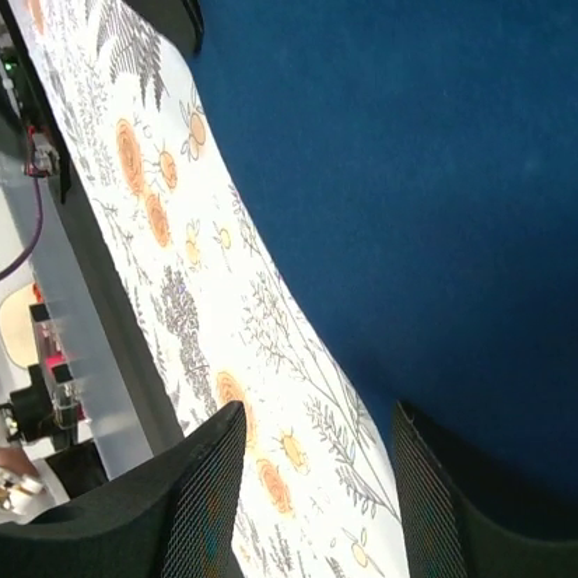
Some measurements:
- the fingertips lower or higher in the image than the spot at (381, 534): Higher.
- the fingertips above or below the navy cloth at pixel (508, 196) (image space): Below.
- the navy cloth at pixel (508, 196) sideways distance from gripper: Right: 3.6 centimetres.
